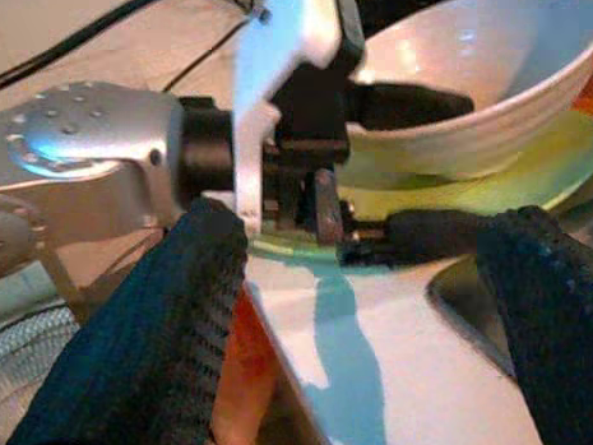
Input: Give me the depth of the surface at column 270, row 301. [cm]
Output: About 25.8 cm
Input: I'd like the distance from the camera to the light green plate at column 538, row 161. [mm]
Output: About 262 mm
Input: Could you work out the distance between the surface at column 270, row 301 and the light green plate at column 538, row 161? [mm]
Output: About 159 mm
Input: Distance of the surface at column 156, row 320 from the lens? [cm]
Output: About 6.8 cm
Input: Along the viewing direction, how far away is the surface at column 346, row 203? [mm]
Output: About 212 mm
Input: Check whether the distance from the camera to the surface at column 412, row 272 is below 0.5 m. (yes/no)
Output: Yes
